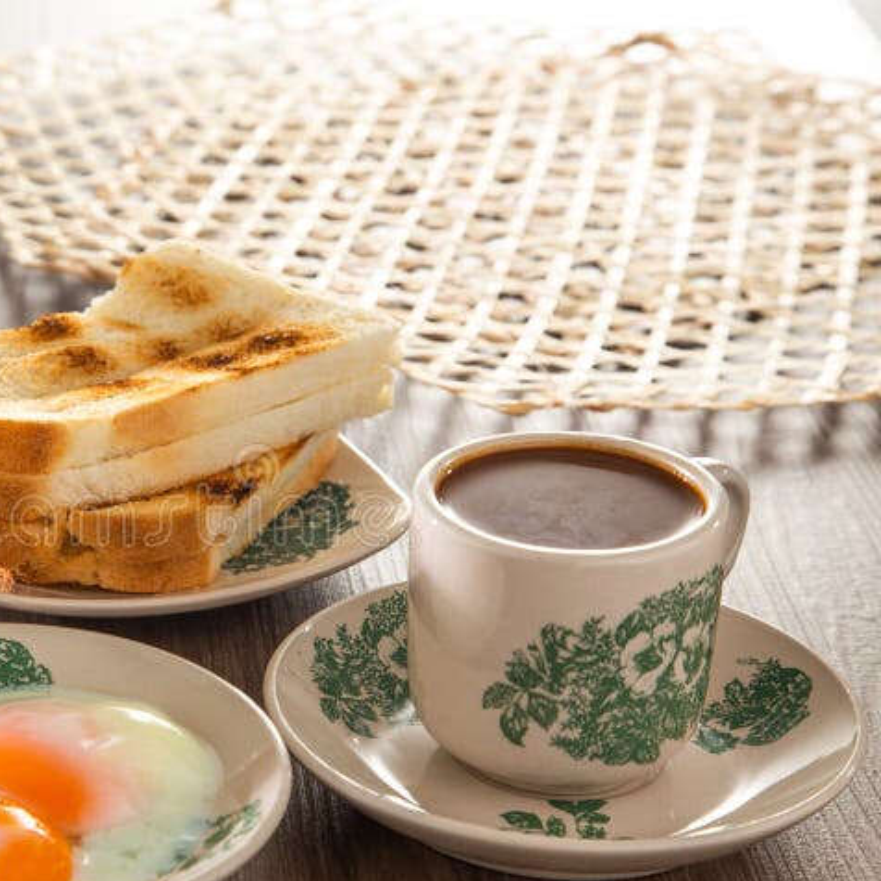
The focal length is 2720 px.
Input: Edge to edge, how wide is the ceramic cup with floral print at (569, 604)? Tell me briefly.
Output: About 8.4 centimeters across.
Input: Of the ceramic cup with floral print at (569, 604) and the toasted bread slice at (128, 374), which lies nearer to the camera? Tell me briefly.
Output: Going with the ceramic cup with floral print.
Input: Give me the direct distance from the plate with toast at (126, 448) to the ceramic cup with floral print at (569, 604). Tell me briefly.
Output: I get 16.2 centimeters.
